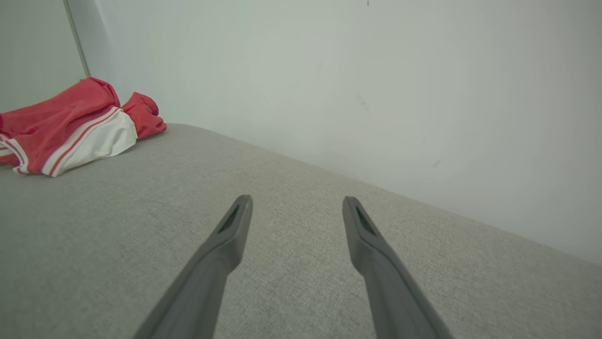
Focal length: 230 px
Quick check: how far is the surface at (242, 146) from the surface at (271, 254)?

23.6 centimeters

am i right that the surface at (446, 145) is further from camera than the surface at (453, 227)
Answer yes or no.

Yes

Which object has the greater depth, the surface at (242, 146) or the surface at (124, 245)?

The surface at (242, 146)

